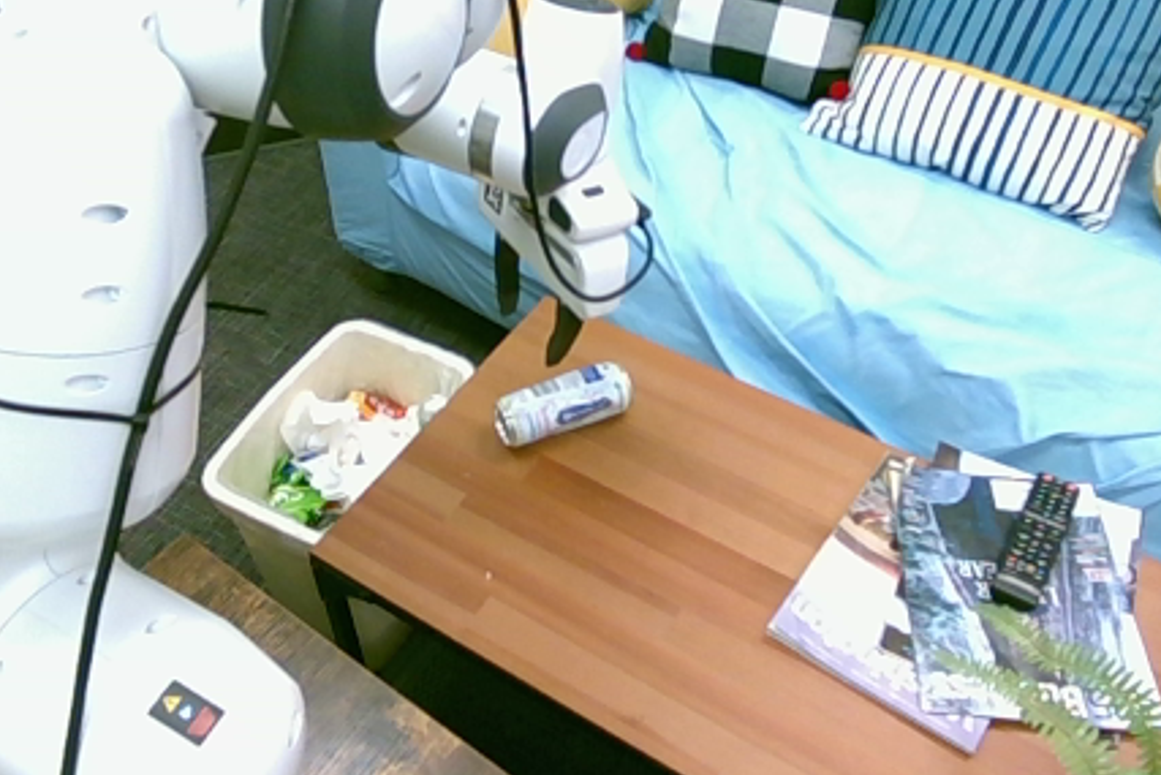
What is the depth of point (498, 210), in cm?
102.3
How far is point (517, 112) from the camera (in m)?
0.79
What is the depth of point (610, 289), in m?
0.93
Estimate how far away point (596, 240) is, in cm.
90.8
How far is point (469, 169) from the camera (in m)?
0.83
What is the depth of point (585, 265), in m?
0.91
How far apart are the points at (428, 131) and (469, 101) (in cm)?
4.1
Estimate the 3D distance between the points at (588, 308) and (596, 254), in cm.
5.1
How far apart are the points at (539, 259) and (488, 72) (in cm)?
22.0
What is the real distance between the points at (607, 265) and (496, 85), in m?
0.19
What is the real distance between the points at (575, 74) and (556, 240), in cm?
17.7
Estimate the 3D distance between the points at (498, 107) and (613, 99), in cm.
13.2
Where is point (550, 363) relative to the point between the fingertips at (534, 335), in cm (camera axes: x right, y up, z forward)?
1.5, -2.7, -3.8
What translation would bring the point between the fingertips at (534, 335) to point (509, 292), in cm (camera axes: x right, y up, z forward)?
-2.4, 4.3, 0.4
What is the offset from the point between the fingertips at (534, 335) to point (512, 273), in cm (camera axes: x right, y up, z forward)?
-2.1, 6.1, -1.1
